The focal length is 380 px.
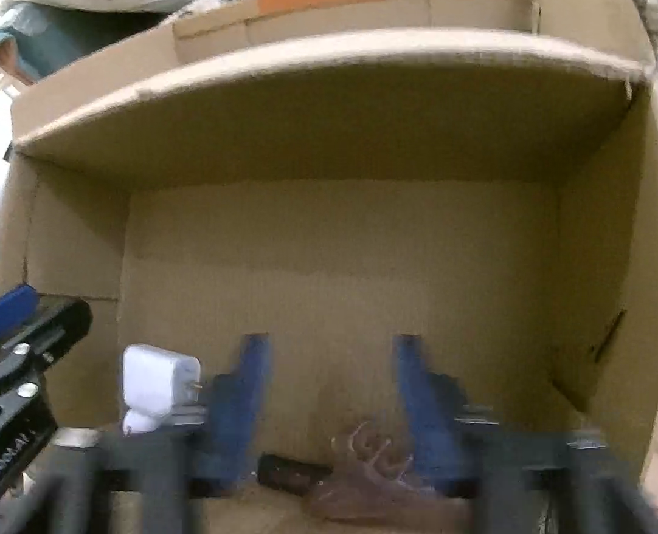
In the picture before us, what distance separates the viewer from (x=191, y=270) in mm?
221

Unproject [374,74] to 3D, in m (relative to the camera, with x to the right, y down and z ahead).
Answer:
(0.012, -0.052, 0.091)

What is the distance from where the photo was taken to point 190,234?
0.734 ft

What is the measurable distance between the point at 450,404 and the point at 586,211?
93mm

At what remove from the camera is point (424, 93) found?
0.098m

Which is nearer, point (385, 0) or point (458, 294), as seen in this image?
point (458, 294)

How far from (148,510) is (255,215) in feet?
0.571

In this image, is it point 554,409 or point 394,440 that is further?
point 394,440

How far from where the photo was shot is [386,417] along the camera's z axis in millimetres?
174

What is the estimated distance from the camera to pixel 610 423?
8.0 cm

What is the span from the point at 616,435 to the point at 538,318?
8.8 cm

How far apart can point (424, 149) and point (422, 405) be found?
0.323 feet

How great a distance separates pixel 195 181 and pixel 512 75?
189 millimetres

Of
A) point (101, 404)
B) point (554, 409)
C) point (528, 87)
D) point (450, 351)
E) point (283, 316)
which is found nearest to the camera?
point (528, 87)

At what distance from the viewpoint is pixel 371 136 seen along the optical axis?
0.136 metres

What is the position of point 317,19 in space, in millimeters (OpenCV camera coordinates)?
(-9, -180, 230)

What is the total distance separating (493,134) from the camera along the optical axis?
11.7 cm

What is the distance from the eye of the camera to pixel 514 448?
0.222ft

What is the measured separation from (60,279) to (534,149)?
0.857 feet

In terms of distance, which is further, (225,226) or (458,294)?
(225,226)

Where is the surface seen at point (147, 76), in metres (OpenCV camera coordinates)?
(-0.146, -0.150, 0.246)

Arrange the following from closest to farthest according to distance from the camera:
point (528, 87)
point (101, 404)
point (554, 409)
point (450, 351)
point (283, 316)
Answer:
point (528, 87), point (554, 409), point (450, 351), point (283, 316), point (101, 404)

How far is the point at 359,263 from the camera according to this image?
0.188 metres
